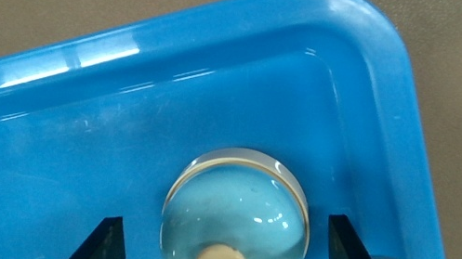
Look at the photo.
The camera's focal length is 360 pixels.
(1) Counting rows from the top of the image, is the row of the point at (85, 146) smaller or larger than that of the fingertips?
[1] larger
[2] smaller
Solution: [2]
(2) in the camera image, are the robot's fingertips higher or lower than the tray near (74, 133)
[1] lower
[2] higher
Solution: [1]
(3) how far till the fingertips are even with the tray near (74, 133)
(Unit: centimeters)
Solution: 1.1 centimeters.
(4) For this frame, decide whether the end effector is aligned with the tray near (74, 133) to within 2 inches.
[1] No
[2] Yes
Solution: [1]
